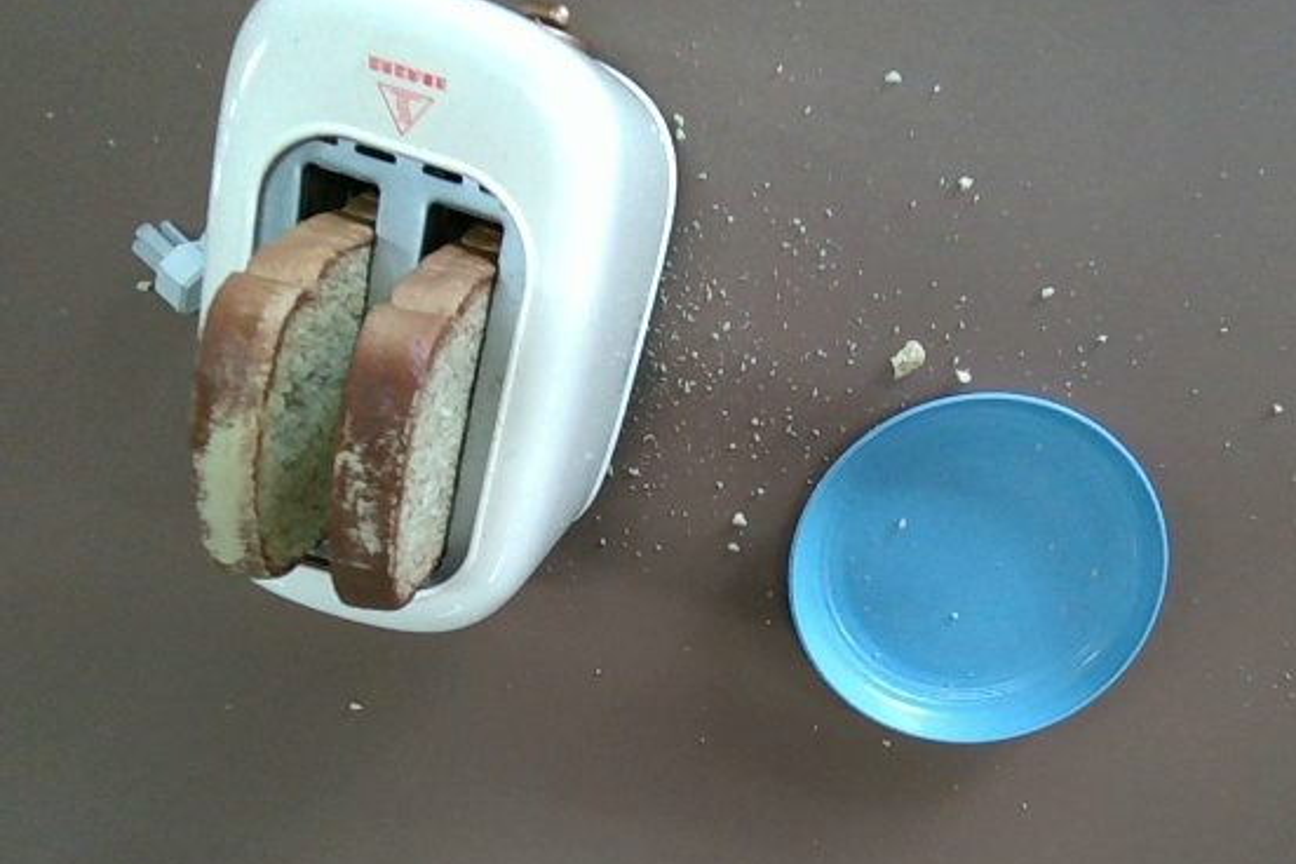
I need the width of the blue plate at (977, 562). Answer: About 19.4 centimeters
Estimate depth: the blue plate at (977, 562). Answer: About 49.3 centimeters
